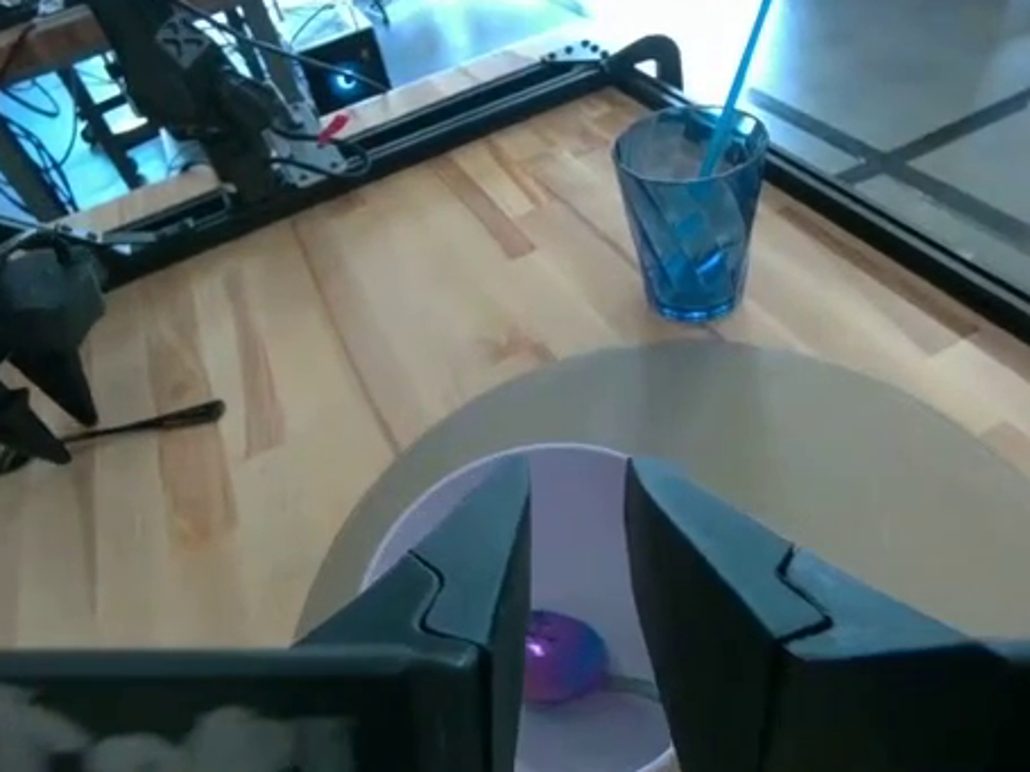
Carrying the handle to the blue cup means a horizontal move to the right in the frame.
Vertical direction in the photo, the blue cup to the handle: down.
